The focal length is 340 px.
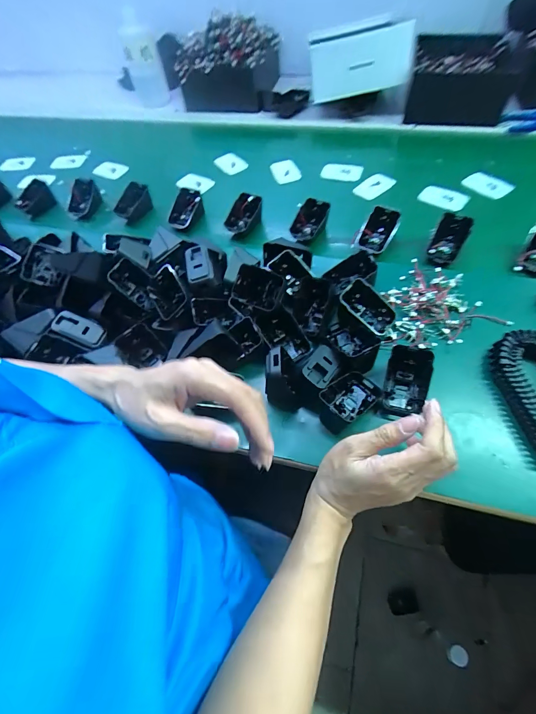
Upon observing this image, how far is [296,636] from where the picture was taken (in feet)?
0.809

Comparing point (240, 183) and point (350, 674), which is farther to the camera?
point (350, 674)

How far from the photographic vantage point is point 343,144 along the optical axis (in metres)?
0.708

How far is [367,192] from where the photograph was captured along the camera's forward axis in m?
0.593

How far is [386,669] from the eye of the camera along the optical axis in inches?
31.39

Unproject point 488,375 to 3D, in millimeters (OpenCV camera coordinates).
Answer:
(253, 22, 386)

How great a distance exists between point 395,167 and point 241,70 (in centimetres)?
41.9

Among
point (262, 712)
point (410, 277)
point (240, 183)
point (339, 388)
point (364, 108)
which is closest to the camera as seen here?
point (262, 712)

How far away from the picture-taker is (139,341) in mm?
409

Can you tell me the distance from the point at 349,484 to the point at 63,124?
48.38 inches

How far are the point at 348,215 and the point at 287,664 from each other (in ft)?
2.001

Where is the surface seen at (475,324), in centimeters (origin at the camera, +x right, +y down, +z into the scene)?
(25.2, -4.0, 40.7)

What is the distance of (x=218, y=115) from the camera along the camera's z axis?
2.687ft

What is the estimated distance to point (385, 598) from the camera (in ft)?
2.898

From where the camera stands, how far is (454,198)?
558 millimetres

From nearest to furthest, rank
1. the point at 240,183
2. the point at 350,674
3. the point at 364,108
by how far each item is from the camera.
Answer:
the point at 240,183
the point at 364,108
the point at 350,674

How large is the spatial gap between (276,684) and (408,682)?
814 mm

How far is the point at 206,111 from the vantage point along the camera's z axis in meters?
0.822

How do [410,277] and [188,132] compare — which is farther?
[188,132]

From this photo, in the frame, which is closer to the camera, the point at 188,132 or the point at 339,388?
the point at 339,388

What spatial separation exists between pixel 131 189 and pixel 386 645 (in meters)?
1.152

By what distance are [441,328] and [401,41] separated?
62.2cm

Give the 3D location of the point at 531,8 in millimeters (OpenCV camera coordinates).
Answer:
(587, -777, 750)
